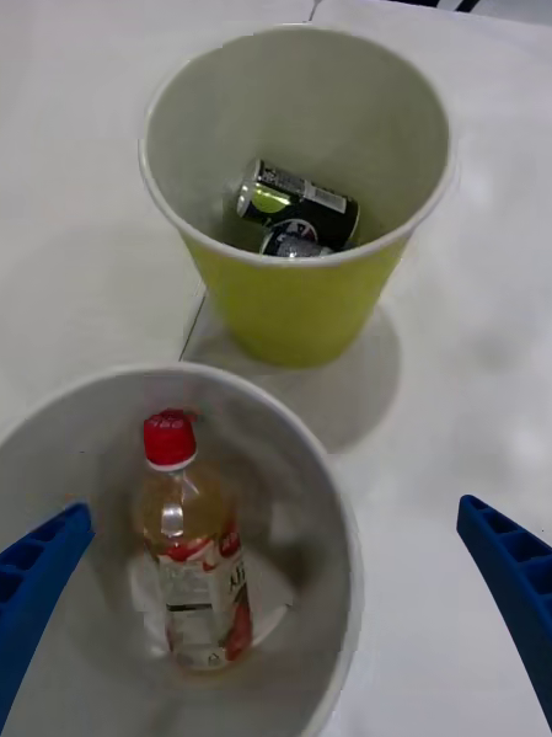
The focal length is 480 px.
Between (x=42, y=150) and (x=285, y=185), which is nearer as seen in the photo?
(x=285, y=185)

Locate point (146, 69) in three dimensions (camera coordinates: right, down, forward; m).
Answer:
(-0.177, -0.410, 0.666)

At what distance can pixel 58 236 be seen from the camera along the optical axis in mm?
565

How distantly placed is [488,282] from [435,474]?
22.3 cm

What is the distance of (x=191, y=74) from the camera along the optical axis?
0.342 m

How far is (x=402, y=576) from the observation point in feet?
1.390

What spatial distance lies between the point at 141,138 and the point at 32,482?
0.223 metres

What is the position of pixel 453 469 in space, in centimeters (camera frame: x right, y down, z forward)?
(16.9, 9.6, 45.6)

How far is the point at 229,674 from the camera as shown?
1.134 feet

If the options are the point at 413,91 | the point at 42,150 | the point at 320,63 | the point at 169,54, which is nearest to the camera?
the point at 413,91

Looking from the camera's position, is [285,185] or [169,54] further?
[169,54]

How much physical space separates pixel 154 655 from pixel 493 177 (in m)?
0.613

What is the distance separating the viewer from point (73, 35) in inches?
27.37

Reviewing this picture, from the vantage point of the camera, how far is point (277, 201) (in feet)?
1.325

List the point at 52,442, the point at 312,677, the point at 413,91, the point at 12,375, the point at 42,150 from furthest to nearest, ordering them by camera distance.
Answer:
1. the point at 42,150
2. the point at 12,375
3. the point at 413,91
4. the point at 52,442
5. the point at 312,677

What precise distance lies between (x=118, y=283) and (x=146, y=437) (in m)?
0.298

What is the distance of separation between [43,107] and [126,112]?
0.112 m

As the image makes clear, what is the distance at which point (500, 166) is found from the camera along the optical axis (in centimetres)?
58.5

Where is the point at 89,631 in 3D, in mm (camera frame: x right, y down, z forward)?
(-130, 183, 330)

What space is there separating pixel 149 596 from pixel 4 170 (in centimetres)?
53.6

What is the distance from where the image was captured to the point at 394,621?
41.0cm

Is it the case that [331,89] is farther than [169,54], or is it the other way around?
[169,54]

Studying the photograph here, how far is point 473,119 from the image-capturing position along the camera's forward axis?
613mm
